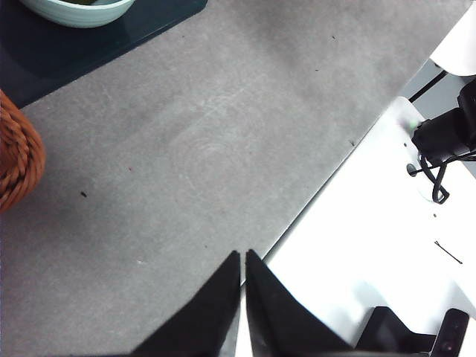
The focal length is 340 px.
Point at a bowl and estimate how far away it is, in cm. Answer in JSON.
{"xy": [77, 11], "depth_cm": 28.3}
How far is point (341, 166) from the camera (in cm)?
41.7
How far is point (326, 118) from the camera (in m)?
0.428
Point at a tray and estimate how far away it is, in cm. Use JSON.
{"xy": [45, 53], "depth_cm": 29.4}
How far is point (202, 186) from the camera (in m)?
0.325
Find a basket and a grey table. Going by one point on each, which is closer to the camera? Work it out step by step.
Basket: at (14, 156), depth ≈ 21.1 cm
Grey table: at (201, 148), depth ≈ 33.6 cm
Depths: 21.1 < 33.6
Closer to the camera: basket
